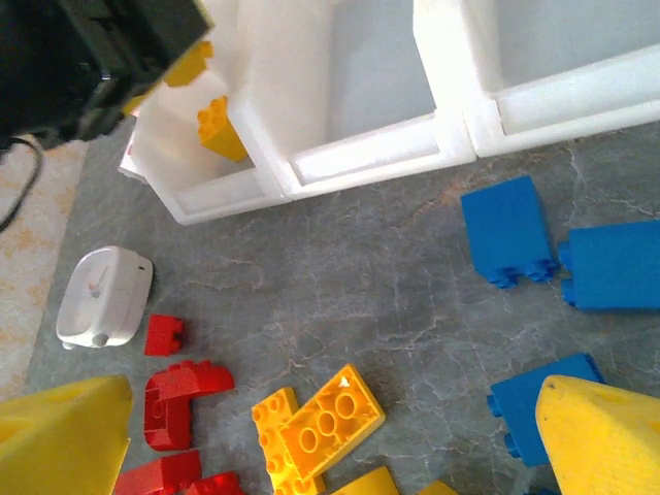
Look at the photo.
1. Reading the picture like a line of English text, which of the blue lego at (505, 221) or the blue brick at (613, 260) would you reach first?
the blue lego
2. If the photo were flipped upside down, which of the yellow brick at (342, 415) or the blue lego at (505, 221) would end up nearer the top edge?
the yellow brick
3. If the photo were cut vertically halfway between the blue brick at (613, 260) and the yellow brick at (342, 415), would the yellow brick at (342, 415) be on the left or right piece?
left
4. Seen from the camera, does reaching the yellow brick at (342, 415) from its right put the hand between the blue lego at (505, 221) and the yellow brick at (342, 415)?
yes
